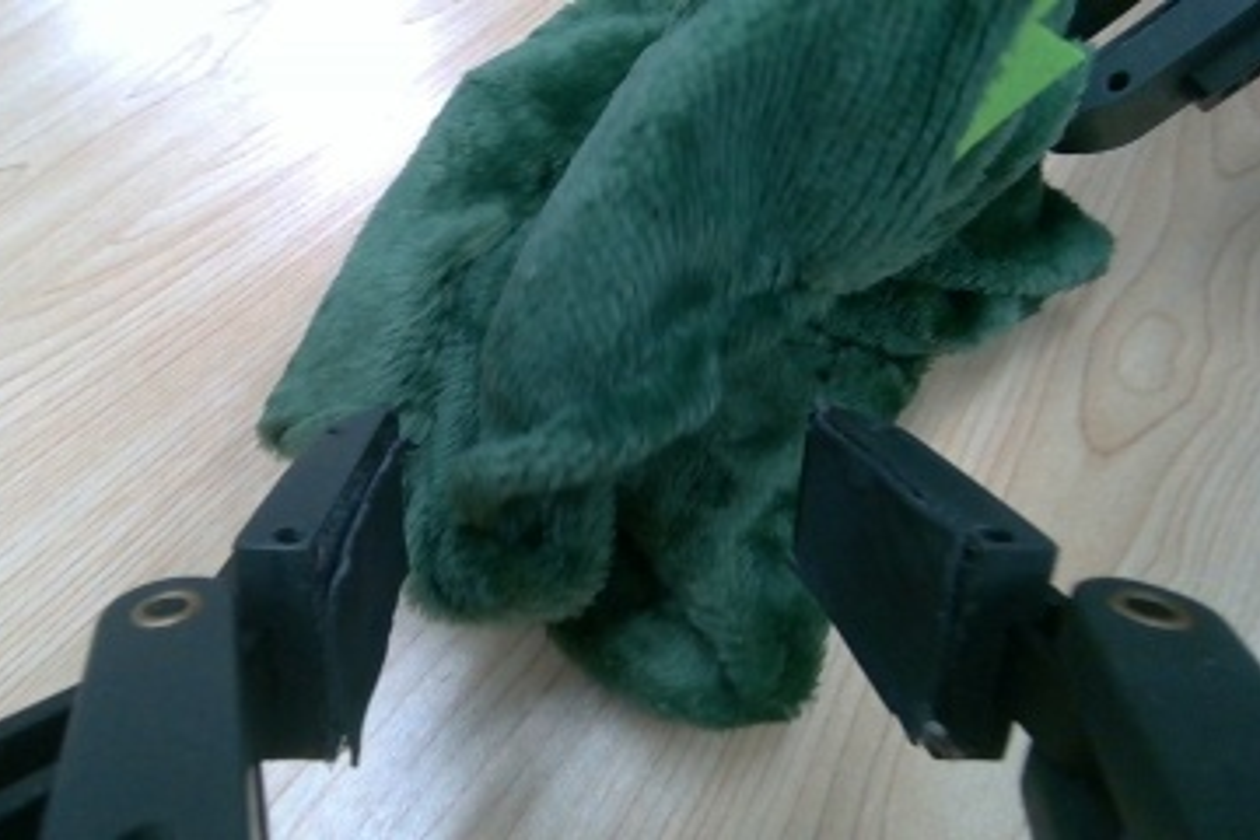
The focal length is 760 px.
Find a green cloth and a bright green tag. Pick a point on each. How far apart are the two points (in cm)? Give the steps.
Green cloth: pixel (687, 243), depth ≈ 10.2 cm
Bright green tag: pixel (1044, 57), depth ≈ 9.6 cm
Difference in the image plane ≈ 5.0 cm
Depth difference = 10.2 - 9.6 = 0.6 cm
Straight-line distance = √(difference in the image plane² + depth difference²) = √(5.0² + 0.6²) = 5.0 cm
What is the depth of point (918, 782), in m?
0.132
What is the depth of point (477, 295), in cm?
11.9
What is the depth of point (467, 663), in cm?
14.8
